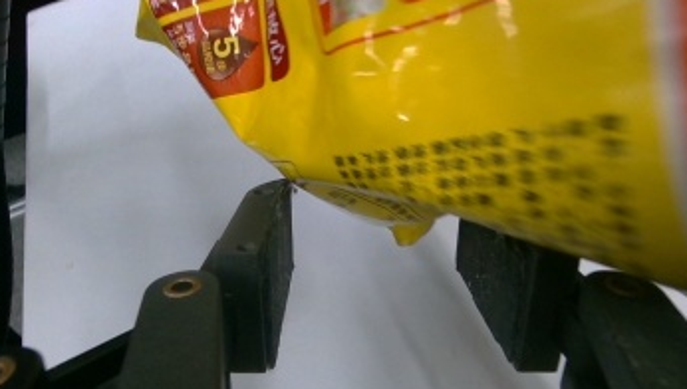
So how far away from us is the spot at (380, 282) in this picture, in millimeters?
Answer:
161
Measure the spot at (251, 185) to the spot at (302, 227), straight line. (in millimeters)
Answer:
36
What distance separates the spot at (38, 12) from the camera, in millimeters?
Answer:
321
I need to know: is the spot at (239, 159) over 84 millimetres from the camera?
Answer:
Yes
Determine whether the spot at (302, 227) or the spot at (68, 189) is closer to the camera.
Answer:
spot at (302, 227)
